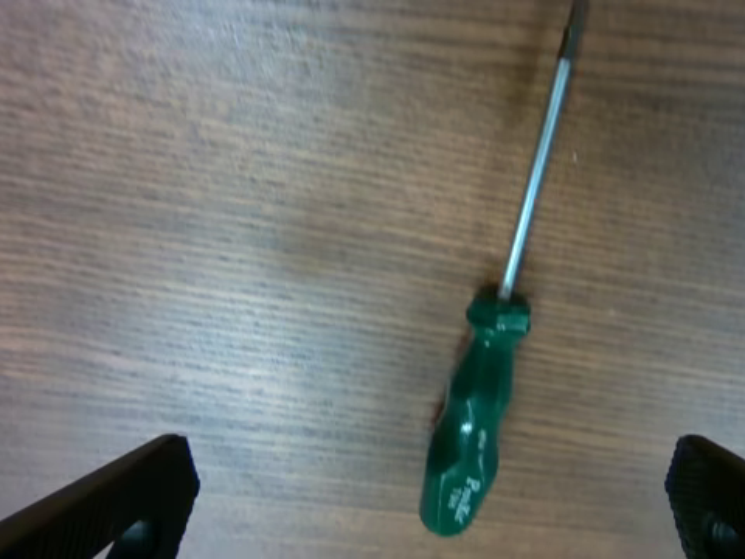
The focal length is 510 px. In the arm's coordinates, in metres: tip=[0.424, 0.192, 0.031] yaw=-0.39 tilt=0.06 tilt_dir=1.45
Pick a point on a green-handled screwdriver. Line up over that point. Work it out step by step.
Green-handled screwdriver: at (460, 471)
Where the gripper would land: (436, 343)
Error right in the image ≈ 0.007 m
Error up in the image ≈ -0.026 m
Image right, in the arm's axes = (cos(yaw), sin(yaw)) = (cos(-0.39), sin(-0.39)) = (0.925, -0.380)
Image up, in the arm's axes = (-sin(yaw), cos(yaw)) = (0.380, 0.925)
Move = error right × image right + error up × image up = 0.007 × (0.925, -0.380) + (-0.026) × (0.380, 0.925) = (-0.003, -0.027) m
New position = tip + move = (0.424, 0.192) + (-0.003, -0.027) = (0.421, 0.165) m
Length of the move = √((-0.003)² + (-0.027)²) = 0.027 m
Lined up already (within 0.02 m)? 0.027 ≥ 0.02, so no
